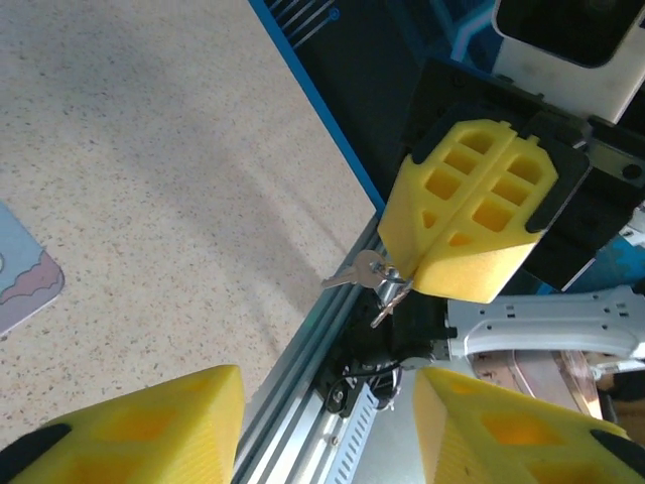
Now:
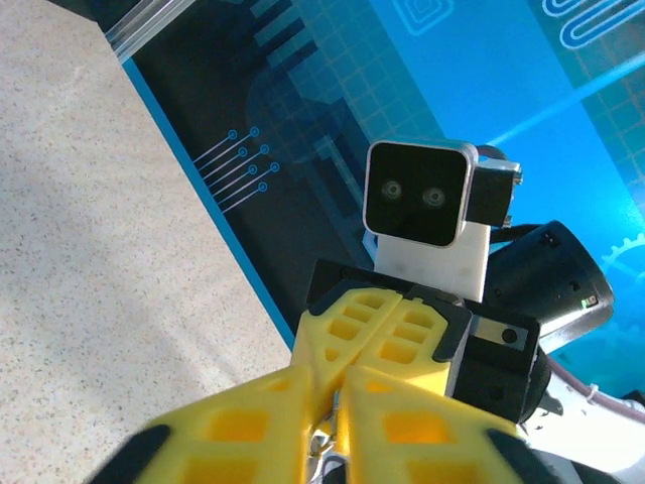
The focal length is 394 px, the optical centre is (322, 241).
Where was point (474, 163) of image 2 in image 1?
out of view
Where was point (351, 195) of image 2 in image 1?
[435, 15]
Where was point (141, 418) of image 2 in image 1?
[232, 245]
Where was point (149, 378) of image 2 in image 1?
[235, 211]
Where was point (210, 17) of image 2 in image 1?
out of view
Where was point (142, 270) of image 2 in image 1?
[218, 112]
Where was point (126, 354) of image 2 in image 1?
[212, 190]
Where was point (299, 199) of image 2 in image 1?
[375, 26]
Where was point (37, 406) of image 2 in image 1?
[148, 230]
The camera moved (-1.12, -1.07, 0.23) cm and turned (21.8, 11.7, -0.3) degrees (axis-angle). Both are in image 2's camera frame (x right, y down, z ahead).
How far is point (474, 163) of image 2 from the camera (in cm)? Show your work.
Same point in image 1: out of view, so can't triangulate
Depth ~ 15.5 cm
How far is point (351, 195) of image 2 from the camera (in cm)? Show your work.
Same point in image 1: (435, 15)
Lens distortion: small
Corrected for the turn = (435, 15) rotated by (-21.8, -11.7, 0.3) degrees = (343, 190)
Shift in x = 343 - 351 = -8 px, too small to triangulate
Depth ~ 69.5 cm
